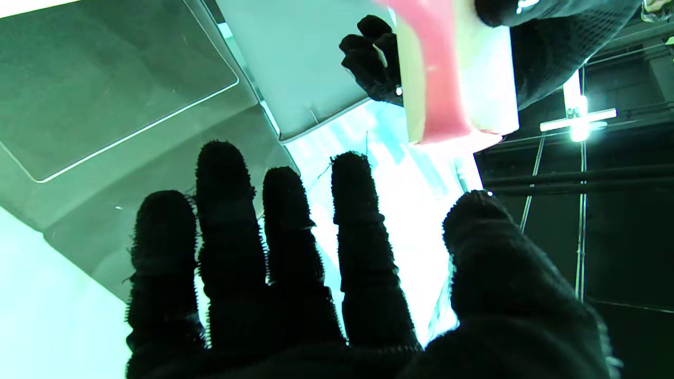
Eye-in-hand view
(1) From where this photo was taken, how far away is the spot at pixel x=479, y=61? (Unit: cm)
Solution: approx. 10 cm
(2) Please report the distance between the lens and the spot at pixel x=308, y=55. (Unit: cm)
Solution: approx. 31 cm
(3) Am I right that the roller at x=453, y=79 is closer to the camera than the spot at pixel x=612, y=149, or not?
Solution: yes
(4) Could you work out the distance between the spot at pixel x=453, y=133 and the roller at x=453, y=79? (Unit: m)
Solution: approx. 0.02 m
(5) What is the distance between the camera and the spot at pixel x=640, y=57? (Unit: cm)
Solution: approx. 334 cm
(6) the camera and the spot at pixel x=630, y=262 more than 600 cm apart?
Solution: no
